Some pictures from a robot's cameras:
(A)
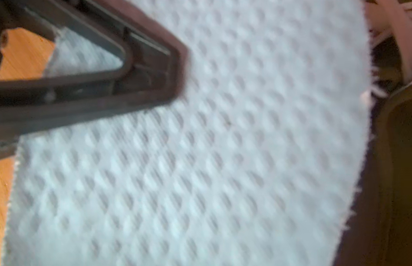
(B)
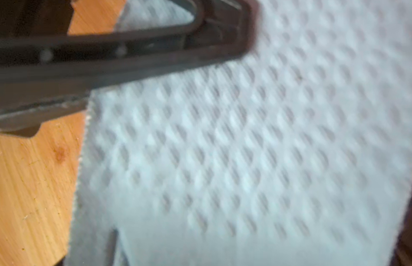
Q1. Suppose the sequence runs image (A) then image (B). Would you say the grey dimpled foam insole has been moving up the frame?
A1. yes

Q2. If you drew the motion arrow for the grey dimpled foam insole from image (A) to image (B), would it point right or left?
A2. right

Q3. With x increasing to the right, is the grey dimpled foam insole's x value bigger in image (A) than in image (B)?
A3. no

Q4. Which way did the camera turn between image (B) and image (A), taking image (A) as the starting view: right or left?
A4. left

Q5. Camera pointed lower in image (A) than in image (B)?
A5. no

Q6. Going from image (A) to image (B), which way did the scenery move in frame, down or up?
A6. up

